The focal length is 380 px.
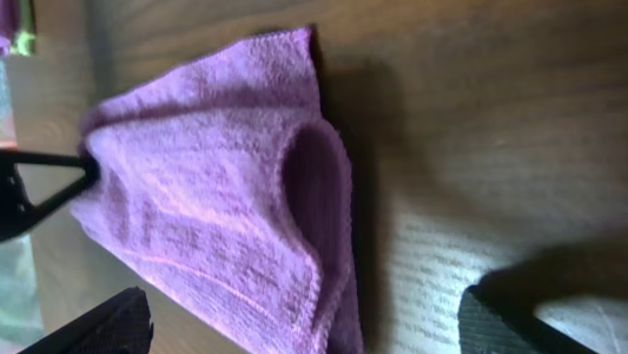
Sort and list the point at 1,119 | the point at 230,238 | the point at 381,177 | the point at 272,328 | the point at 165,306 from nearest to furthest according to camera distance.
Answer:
the point at 381,177
the point at 272,328
the point at 230,238
the point at 165,306
the point at 1,119

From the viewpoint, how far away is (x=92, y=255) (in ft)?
1.246

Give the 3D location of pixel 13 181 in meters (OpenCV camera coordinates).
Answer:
(-0.215, 0.003, 0.264)

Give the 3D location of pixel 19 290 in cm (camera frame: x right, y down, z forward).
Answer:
(-86.7, 33.5, 108.4)

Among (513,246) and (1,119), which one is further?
(1,119)

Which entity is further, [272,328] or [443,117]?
[272,328]

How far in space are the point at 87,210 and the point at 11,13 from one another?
35.4 centimetres

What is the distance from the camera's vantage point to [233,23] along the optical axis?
0.494 feet

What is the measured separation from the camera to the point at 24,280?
3.567ft

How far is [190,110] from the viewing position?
182 mm

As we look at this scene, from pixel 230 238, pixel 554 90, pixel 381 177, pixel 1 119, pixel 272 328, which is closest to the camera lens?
pixel 554 90

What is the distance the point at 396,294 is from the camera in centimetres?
11.1

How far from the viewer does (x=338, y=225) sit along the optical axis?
0.377ft

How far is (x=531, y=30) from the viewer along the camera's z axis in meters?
0.078

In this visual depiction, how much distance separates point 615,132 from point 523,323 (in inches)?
1.54

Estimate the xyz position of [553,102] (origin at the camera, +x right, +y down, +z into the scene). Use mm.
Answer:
(48, -15, 77)

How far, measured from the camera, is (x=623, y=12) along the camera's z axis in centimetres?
6.8

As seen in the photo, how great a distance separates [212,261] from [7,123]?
1207mm

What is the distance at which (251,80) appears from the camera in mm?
146

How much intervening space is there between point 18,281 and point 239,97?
1292mm

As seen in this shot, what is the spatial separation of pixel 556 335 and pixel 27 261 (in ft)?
4.473

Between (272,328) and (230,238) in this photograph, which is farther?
(230,238)

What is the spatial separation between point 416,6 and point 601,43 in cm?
4.0
